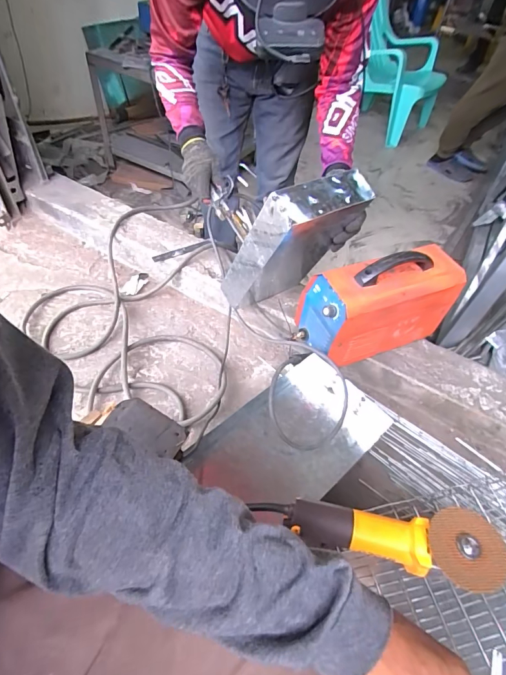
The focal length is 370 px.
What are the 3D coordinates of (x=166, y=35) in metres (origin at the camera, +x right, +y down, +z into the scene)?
(-0.189, -0.657, 0.804)

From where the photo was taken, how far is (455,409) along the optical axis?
0.850 m

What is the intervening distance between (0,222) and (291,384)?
3.635 feet

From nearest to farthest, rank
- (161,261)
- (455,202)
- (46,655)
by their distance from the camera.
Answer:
(46,655) → (161,261) → (455,202)

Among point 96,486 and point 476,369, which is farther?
point 476,369

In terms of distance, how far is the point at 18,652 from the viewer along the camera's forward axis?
283 mm

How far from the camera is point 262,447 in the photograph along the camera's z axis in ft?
2.470

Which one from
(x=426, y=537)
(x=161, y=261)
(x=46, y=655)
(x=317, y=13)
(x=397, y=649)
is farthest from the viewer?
(x=161, y=261)

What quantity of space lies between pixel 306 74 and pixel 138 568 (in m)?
0.984

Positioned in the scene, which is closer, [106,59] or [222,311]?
[222,311]

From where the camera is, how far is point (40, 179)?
4.164 ft

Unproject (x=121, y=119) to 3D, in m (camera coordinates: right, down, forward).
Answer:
(-0.871, -1.437, 2.436)

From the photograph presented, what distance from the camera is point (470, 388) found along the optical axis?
85.3 centimetres

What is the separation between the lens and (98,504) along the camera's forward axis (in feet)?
0.800

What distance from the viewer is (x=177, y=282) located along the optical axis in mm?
1096

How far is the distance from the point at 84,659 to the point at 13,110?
4.403ft

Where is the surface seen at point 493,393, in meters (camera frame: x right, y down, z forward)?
(0.552, 0.130, 0.847)

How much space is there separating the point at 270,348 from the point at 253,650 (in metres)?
0.786

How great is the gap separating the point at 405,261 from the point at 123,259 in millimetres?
844

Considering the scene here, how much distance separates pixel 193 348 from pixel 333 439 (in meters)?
0.457

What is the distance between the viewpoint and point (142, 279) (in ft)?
3.771

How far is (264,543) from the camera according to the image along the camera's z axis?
263 millimetres

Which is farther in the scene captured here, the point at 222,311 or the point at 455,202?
the point at 455,202
